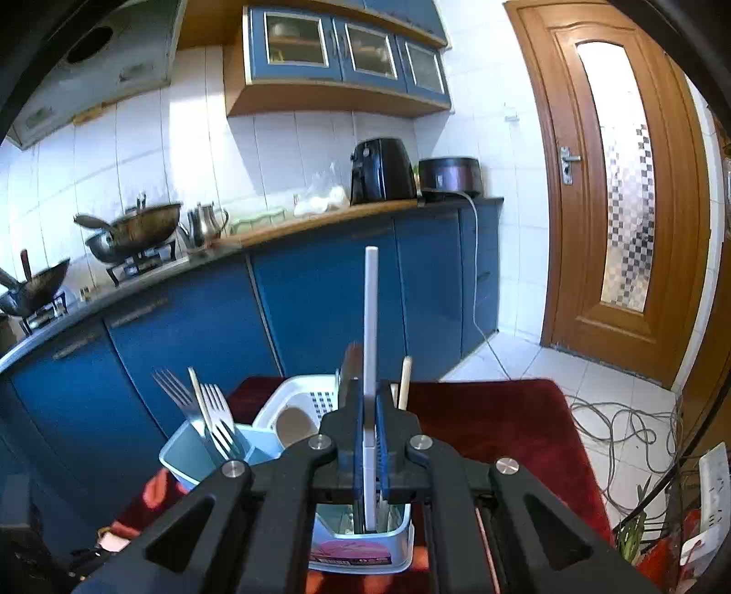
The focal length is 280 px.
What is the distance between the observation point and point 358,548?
0.148m

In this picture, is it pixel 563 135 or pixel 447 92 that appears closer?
pixel 563 135

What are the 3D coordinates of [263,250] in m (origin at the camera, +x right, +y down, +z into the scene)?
(-0.242, -0.158, 0.618)

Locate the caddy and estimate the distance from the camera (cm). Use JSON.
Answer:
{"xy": [192, 457], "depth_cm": 19.1}

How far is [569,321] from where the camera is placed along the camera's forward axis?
3.882 ft

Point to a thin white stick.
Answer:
(371, 320)

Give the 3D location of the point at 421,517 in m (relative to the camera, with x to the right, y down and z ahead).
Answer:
(0.055, 0.203, 0.226)

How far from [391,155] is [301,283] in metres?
0.682

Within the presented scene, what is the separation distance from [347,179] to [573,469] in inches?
44.32

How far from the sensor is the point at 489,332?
150.3cm

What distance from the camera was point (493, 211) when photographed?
1.242 meters

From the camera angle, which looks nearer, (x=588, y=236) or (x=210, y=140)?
(x=210, y=140)

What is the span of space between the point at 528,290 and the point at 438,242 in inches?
27.08

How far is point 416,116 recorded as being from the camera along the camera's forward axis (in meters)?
1.342

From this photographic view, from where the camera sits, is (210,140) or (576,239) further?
(576,239)

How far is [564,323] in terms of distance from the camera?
1212 mm

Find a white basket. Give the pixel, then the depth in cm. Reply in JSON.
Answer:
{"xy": [292, 397], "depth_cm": 33.3}

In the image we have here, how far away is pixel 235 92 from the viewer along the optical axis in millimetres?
685

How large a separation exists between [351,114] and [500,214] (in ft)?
3.087

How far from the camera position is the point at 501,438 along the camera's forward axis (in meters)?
0.301
